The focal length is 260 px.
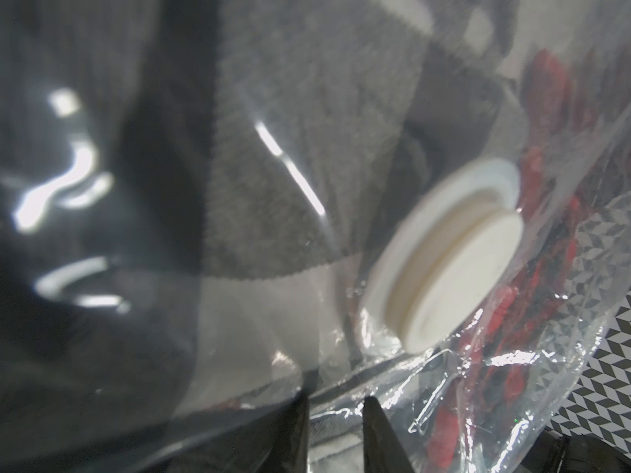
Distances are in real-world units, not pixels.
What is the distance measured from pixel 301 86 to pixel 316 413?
104 mm

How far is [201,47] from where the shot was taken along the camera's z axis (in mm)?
45

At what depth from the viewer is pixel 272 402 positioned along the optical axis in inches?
3.52

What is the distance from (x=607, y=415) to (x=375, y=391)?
0.82 m

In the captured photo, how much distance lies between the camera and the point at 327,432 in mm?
104

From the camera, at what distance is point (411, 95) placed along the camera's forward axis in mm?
64

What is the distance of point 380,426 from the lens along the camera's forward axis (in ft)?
0.24

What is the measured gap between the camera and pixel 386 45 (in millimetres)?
57

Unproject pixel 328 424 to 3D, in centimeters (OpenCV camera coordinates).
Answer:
(0.5, 7.0, 10.4)

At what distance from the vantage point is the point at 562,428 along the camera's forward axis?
0.66 m

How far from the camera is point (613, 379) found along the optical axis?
0.56 meters

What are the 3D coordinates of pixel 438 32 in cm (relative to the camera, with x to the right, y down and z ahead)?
(2.8, -4.4, 6.3)

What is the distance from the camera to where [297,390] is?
0.10 m

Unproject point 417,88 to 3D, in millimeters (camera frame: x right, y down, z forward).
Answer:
(24, -33, 64)
